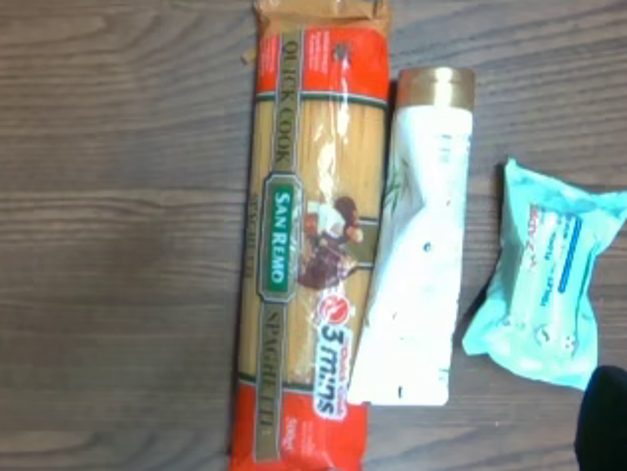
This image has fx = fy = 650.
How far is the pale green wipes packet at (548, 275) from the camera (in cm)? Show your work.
Physical size: about 12.5 cm
Edge pixels: (523, 377), (571, 186)
Size in the image = sqrt((571 - 523)^2 + (377 - 186)^2) = 197 px
Depth = focal length * physical size / size in the image = 650 * 12.5 / 197 = 41.2 cm
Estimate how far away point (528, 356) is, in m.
0.397
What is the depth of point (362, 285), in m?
0.398
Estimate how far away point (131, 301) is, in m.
0.441
